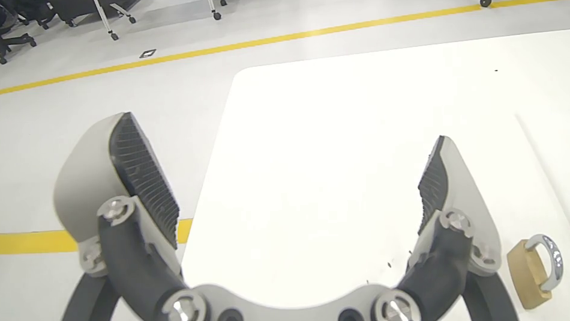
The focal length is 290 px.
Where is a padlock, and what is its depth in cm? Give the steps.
Position in the image: (533, 286)
Endpoints: (526, 240), (548, 299)
Apparent size = √((548 − 526)² + (299 − 240)²) = 63 px
Real size ≈ 4.4 cm
Depth = focal length × real size / apparent size = 290 × 4.4 / 63 = 20.3 cm
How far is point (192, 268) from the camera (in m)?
0.290
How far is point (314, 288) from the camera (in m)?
0.258
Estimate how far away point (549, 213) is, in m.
0.263
